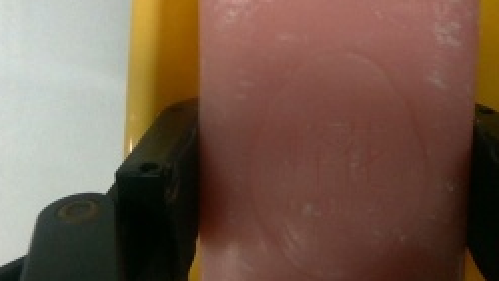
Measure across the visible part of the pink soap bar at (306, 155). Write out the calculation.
Real span ≈ 4.5 cm
Endpoints: (201, 155), (469, 155)
Span in the image = 469 − 201 = 268 px
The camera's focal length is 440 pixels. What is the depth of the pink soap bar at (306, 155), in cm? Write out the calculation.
Distance = focal length × real span / span in the image = 440 × 4.5 / 268 = 7.4 cm
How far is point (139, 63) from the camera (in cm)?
9.2
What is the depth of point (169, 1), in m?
0.092
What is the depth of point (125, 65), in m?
0.129
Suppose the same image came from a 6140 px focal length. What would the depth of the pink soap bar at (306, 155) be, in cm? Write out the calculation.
Distance = focal length × real span / span in the image = 6140 × 4.5 / 268 = 103.1 cm
